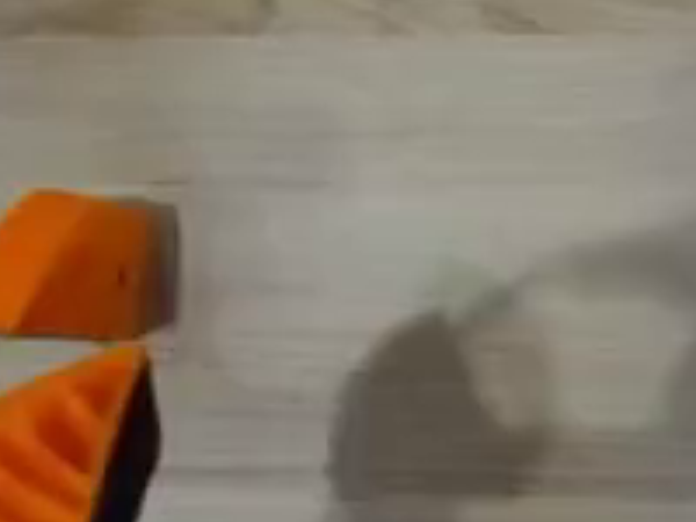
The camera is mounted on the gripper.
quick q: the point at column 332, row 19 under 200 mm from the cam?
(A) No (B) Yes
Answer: (A)
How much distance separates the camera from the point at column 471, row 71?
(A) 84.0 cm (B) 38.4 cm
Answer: (B)
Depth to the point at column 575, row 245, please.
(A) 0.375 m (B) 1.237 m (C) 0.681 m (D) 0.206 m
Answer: (A)
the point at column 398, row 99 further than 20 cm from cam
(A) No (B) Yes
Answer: (B)
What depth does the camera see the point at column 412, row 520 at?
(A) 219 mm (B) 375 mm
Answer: (B)
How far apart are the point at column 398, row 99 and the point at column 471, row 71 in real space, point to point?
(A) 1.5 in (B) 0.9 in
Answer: (B)
